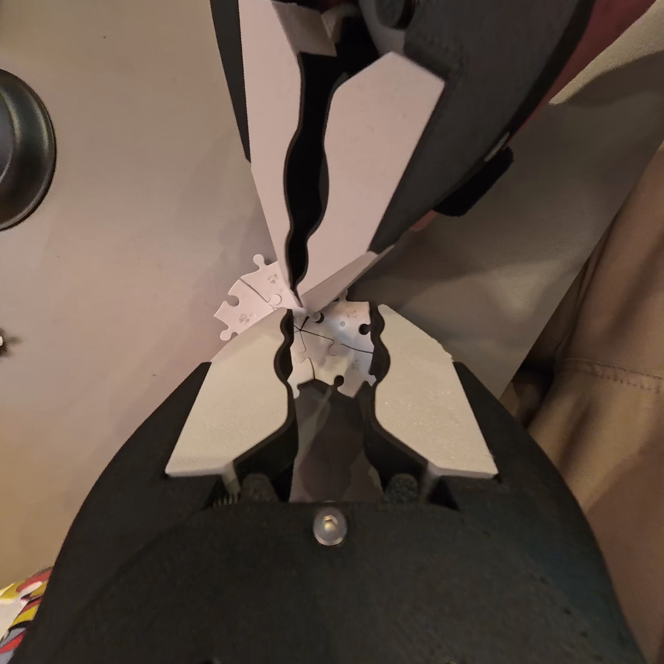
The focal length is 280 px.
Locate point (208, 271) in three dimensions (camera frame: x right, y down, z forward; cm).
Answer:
(-6.8, -3.3, 15.3)

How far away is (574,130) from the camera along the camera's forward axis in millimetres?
132

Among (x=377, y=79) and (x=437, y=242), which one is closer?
(x=377, y=79)

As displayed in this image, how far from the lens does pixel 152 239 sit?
0.508 feet

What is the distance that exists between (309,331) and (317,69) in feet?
0.334

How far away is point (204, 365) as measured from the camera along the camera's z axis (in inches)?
3.56

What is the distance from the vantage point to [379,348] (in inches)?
3.91

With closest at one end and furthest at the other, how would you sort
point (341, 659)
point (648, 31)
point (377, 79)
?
point (341, 659)
point (377, 79)
point (648, 31)

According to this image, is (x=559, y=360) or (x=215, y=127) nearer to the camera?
(x=215, y=127)

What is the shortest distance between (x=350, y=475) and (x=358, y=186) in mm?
139

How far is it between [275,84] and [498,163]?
0.216 ft

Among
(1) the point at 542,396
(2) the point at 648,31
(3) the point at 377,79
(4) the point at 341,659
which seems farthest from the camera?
(1) the point at 542,396

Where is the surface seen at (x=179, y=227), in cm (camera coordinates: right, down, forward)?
(-8.4, -5.7, 15.3)

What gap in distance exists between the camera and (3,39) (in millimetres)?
157

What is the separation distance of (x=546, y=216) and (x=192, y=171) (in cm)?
18.3

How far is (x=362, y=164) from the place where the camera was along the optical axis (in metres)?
0.070

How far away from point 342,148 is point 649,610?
9.32 inches

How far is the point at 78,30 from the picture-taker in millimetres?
153

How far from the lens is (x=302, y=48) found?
2.70 inches

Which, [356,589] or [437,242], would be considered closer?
[356,589]

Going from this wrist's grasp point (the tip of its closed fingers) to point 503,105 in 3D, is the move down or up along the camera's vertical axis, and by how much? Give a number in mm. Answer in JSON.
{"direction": "up", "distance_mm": 29}

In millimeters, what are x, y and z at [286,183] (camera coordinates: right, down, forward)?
(-15, -49, 91)

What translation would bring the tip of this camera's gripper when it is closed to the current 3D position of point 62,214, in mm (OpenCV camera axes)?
(-154, -57, 16)

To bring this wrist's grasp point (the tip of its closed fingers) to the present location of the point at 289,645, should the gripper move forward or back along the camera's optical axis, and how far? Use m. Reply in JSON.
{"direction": "back", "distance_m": 0.106}

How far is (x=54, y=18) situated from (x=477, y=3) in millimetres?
241

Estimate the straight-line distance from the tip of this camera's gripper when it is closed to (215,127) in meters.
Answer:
0.117

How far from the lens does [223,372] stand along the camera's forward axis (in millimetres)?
88
